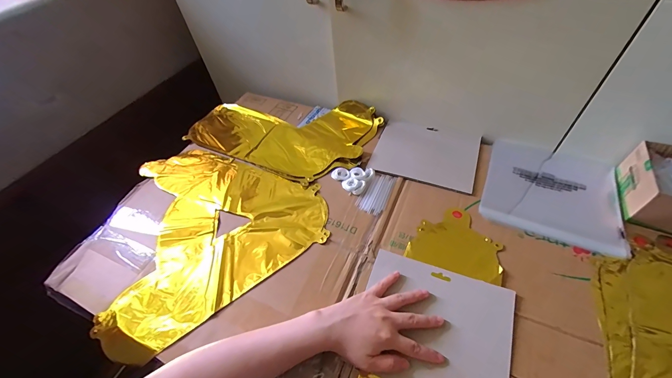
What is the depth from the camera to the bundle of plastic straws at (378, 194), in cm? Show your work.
Edges: (386, 174), (368, 213)
True span parallel to the image plane ≈ 7.8 cm
Span in the image = √((386 − 368)² + (213 − 174)²) = 43 px
Focal length ≈ 290 px
Depth = focal length × true span / span in the image = 290 × 7.8 / 43 = 52.6 cm
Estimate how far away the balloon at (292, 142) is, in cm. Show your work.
Edges: (183, 139), (376, 133)
True span parallel to the image plane ≈ 43.9 cm
Span in the image = √((376 − 183)² + (139 − 133)²) = 193 px
Depth = focal length × true span / span in the image = 290 × 43.9 / 193 = 66.0 cm
